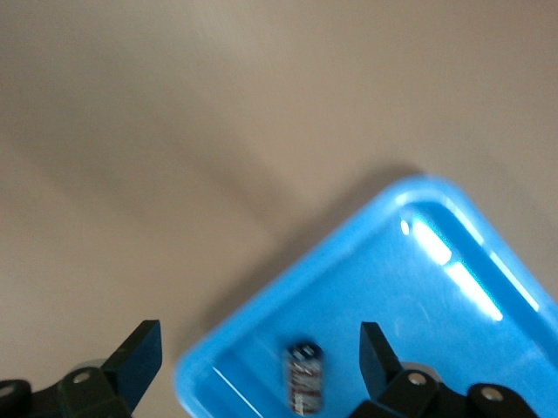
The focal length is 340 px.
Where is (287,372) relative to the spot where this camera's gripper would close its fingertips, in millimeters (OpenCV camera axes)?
(14, 58, 88)

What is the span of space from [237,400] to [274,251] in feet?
0.45

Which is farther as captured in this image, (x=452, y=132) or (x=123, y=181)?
(x=123, y=181)

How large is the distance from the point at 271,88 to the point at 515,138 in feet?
0.58

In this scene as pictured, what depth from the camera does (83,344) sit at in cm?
29.7

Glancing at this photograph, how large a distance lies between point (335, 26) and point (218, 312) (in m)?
0.23

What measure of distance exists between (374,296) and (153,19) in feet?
0.87

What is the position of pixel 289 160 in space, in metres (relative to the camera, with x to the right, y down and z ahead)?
(0.006, -0.039, 0.253)

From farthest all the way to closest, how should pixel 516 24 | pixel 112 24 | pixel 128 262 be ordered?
1. pixel 128 262
2. pixel 112 24
3. pixel 516 24

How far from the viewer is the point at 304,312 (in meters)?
0.27

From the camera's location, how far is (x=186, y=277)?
277 mm

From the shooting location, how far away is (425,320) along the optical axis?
0.26 metres

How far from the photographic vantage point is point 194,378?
0.26 meters

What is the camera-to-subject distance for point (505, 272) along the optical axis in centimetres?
22.0

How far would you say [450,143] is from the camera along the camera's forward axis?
9.46 inches

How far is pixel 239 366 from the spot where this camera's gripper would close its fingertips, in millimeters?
141

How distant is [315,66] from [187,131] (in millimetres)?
106

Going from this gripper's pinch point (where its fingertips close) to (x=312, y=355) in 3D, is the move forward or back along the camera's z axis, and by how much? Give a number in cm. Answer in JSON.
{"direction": "forward", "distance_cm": 9.0}

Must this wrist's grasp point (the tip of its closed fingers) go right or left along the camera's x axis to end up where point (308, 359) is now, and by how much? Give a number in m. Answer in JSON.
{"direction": "right", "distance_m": 0.030}

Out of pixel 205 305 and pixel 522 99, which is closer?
pixel 522 99

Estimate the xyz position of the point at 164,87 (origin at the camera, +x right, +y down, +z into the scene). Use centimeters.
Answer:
(-8.8, -9.4, 25.1)

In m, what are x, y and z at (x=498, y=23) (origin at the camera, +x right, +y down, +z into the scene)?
(0.145, -0.127, 0.224)

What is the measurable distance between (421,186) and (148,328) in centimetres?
17.6

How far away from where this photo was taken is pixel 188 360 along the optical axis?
253 mm

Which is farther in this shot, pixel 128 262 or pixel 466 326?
pixel 128 262

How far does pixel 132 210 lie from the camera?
0.887 feet

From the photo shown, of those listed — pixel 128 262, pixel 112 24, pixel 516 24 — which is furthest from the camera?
pixel 128 262
